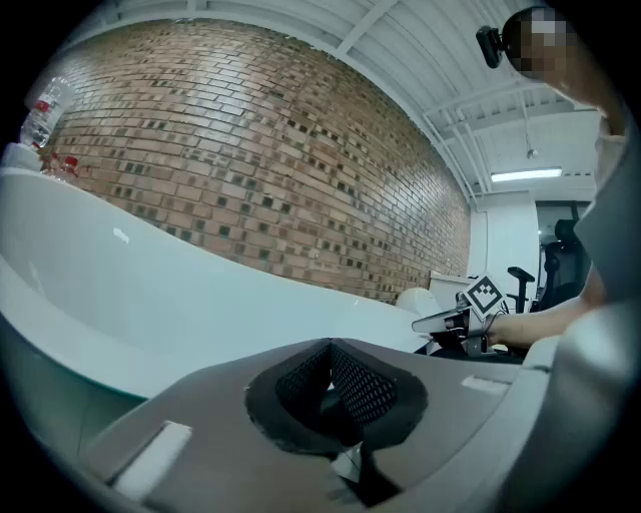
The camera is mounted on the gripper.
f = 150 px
Along the camera's viewing axis, pixel (376, 196) is 37.8 in out.
In the real scene, pixel (379, 156) and pixel (446, 230) are separated by 53.8 in, point to point.
Relative to the camera, pixel (328, 307) sits at a depth of 29.6 in.
In this photo, of pixel (276, 165) and pixel (188, 236), the more distant one is pixel (276, 165).
The camera sees pixel (419, 196) at a depth of 48.9 in.
Between pixel (446, 230) and pixel (379, 156), the object deeper in the scene is pixel (446, 230).
